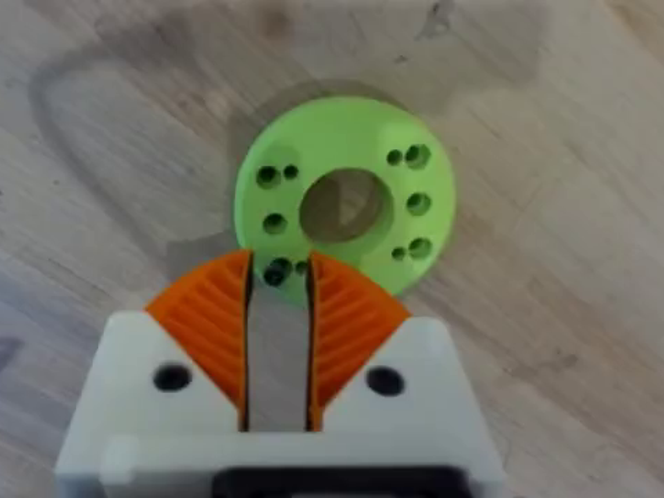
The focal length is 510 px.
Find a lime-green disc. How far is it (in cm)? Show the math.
Pixel: (339, 132)
Endpoints: (234, 208), (453, 185)
Size in pixels = √((453 - 234)² + (208 - 185)²) = 220 px
Actual size ≈ 8.6 cm
Distance = focal length · actual size / size in pixels = 510 · 8.6 / 220 = 19.9 cm
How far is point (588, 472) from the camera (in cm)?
27.4
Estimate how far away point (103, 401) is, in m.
0.129
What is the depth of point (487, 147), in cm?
21.1
